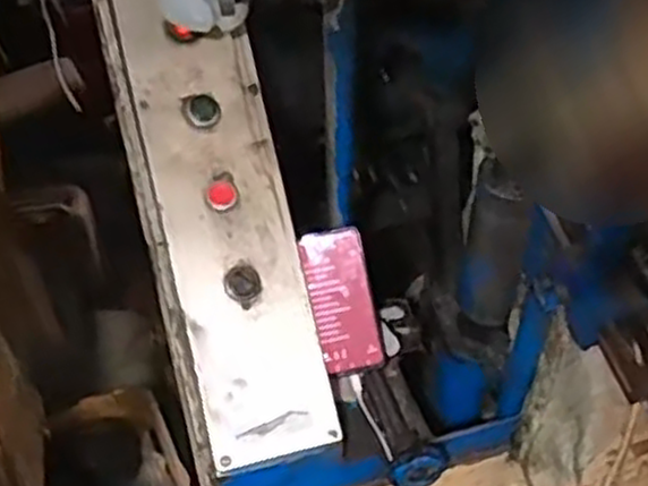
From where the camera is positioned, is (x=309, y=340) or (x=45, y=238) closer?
(x=309, y=340)

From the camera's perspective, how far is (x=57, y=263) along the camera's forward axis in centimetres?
160.8

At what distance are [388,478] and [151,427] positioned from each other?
447 millimetres

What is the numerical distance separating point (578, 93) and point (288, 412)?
463 mm

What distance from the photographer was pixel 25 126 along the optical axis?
157.4 centimetres

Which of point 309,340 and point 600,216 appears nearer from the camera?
point 309,340

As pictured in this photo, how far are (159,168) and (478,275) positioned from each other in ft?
1.089

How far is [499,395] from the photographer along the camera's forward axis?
3.265 feet

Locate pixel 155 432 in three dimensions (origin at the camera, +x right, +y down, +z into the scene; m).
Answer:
(-0.232, 0.266, 1.220)

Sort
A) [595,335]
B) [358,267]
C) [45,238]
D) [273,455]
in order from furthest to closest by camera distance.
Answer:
[45,238]
[358,267]
[273,455]
[595,335]

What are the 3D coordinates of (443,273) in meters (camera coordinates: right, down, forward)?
(0.148, 0.038, 1.044)

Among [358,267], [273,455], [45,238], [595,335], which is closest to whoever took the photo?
[595,335]

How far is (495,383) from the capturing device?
99.5cm

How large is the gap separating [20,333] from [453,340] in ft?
1.508

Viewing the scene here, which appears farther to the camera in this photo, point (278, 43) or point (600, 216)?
point (600, 216)

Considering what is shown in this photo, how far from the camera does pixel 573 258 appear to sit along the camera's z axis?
2.175 feet

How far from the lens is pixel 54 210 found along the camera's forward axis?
1.609m

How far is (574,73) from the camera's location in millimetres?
916

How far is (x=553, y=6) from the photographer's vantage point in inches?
34.87

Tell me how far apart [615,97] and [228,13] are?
1.336 ft

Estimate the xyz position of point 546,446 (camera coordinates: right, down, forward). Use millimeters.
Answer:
(245, 224, 908)

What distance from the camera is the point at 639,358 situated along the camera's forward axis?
627mm

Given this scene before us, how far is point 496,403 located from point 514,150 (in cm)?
30.3
